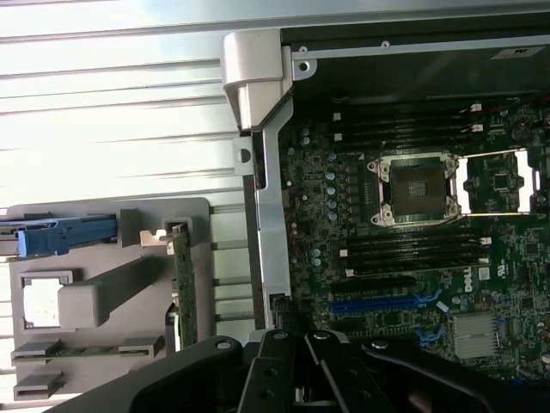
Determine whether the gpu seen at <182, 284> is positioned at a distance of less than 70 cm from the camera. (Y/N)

Y

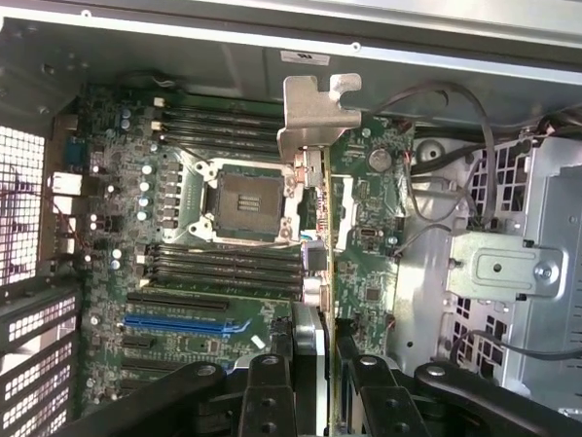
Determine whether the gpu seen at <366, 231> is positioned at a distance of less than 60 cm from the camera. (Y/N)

Y

